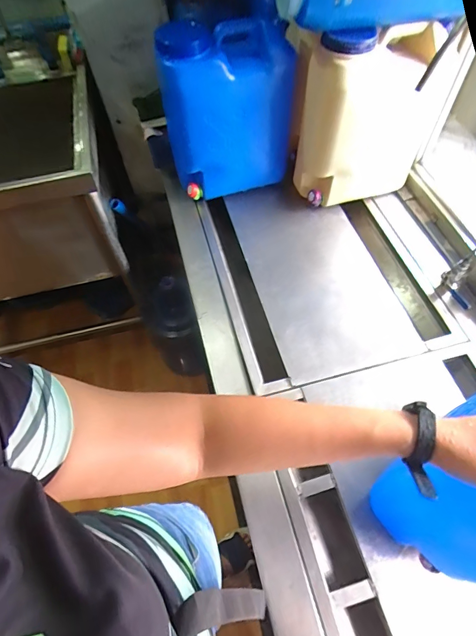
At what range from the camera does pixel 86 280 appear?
116.1 cm

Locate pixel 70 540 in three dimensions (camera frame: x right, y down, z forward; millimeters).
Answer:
(-89, 118, 193)

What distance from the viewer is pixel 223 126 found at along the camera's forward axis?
92.9 centimetres

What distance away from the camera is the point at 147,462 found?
0.933 feet

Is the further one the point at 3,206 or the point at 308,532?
the point at 3,206

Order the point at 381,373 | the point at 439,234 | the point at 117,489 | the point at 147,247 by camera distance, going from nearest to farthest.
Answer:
the point at 117,489 < the point at 381,373 < the point at 439,234 < the point at 147,247

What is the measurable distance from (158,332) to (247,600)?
89.1 centimetres

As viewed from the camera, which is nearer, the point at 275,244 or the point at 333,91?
the point at 333,91

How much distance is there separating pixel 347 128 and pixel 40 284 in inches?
38.06

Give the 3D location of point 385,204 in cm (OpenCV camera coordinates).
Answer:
(43.2, -33.3, 106.4)

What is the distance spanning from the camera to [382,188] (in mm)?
1046

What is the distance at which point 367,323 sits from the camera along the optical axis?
873 mm

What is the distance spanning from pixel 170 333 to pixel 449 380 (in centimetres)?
81.3

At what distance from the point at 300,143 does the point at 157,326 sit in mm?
715

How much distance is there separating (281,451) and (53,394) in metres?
0.213

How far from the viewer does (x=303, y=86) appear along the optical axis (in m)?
0.918

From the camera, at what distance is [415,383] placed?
0.788 metres

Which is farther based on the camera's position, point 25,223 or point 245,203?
point 245,203

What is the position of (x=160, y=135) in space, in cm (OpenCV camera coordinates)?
(-22.9, -53.9, 107.3)

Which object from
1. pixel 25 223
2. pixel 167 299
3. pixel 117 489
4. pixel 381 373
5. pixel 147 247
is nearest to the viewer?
pixel 117 489

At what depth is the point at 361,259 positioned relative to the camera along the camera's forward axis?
3.270 feet

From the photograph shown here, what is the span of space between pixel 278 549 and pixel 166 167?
1087 millimetres

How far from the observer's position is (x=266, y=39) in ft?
2.676
